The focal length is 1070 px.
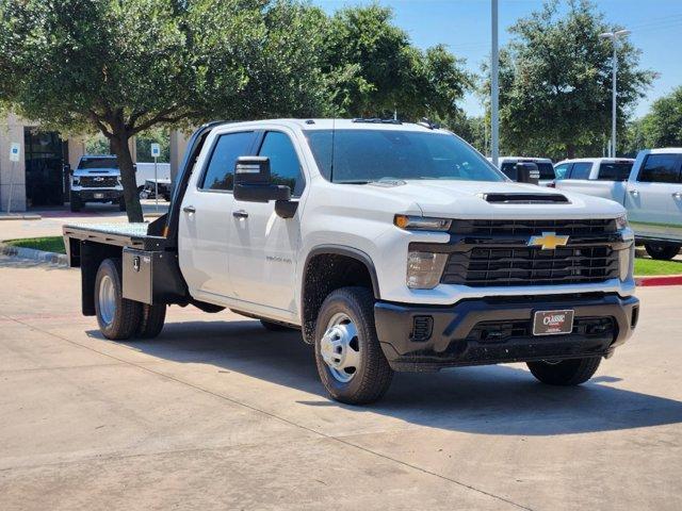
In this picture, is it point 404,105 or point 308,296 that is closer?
point 308,296

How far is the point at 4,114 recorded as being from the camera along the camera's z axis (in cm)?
2605

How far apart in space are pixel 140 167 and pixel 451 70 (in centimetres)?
2534

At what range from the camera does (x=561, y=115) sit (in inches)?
1785

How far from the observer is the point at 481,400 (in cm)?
775

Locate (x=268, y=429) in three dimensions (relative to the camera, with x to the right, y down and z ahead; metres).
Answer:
(-0.46, 1.10, 6.72)

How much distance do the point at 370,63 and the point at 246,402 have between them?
3088cm

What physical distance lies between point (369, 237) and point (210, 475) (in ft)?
6.82

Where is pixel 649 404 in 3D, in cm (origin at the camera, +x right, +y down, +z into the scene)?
(221, 107, 765)

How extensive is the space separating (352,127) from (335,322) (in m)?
1.83

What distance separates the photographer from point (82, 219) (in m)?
35.3

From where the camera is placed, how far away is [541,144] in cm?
5034

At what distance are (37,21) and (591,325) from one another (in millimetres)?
16524

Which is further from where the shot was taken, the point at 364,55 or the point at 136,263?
the point at 364,55

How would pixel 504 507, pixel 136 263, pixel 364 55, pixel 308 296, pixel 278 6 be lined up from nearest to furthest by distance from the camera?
pixel 504 507 < pixel 308 296 < pixel 136 263 < pixel 278 6 < pixel 364 55

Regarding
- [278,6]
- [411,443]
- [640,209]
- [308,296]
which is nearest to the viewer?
[411,443]

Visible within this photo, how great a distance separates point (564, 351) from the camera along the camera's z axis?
23.7 feet

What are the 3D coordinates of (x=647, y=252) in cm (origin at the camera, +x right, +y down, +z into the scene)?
(663, -6, 2311)

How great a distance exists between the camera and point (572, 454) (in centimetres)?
614

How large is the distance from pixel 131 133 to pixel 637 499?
20.0 metres

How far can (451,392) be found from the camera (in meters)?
8.09

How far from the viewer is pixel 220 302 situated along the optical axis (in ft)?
30.1

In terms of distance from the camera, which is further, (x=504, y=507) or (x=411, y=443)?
(x=411, y=443)
